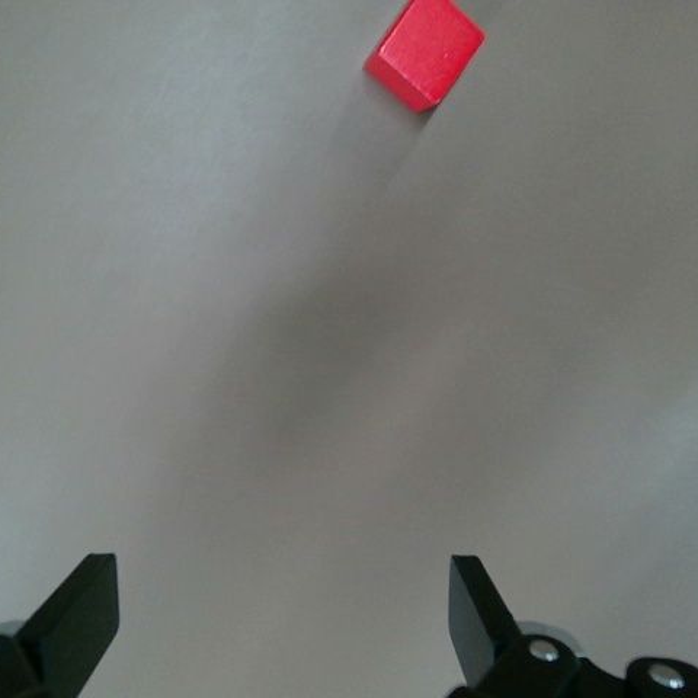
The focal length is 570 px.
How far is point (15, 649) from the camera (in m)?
0.11
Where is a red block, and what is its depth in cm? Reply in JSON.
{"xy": [429, 44], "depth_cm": 33.0}
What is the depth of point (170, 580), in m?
0.46
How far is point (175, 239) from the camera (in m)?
0.39
